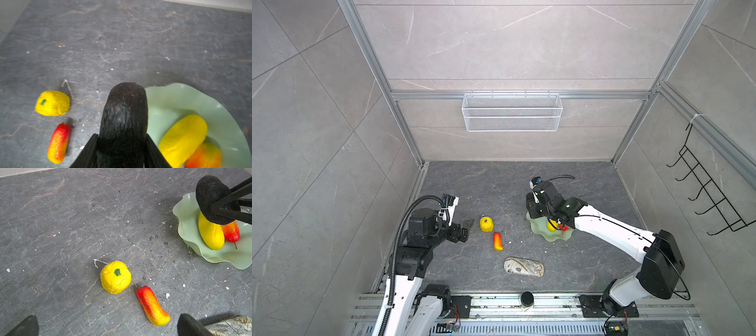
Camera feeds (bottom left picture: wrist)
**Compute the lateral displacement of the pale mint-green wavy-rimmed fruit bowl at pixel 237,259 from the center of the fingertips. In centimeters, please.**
Lining my fingers up with the pale mint-green wavy-rimmed fruit bowl at pixel 237,259 takes a sideways move of 33.2 cm right.

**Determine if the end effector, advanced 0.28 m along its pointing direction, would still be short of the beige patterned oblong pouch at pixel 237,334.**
Nope.

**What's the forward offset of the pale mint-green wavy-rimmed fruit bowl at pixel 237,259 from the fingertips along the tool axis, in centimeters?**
The pale mint-green wavy-rimmed fruit bowl at pixel 237,259 lies ahead of the gripper tips, along the gripper axis, by 24.7 cm.

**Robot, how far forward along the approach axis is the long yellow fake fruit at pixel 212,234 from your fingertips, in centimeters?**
Ignoring sideways offset, the long yellow fake fruit at pixel 212,234 is ahead of the fingertips along the approach axis by 29.6 cm.

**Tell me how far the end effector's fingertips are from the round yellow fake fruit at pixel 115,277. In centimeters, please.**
The distance from the fingertips to the round yellow fake fruit at pixel 115,277 is 19.8 cm.

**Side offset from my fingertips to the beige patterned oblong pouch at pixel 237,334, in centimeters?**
In the left-right direction, the beige patterned oblong pouch at pixel 237,334 is displaced from the claw by 26.2 cm right.

